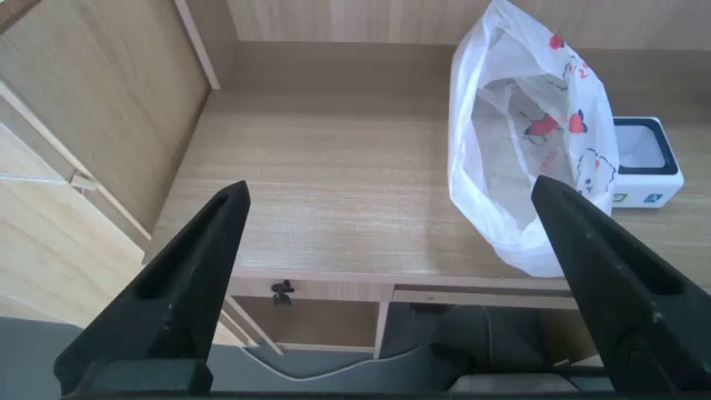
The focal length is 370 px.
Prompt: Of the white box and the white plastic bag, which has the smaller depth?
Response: The white box, I think.

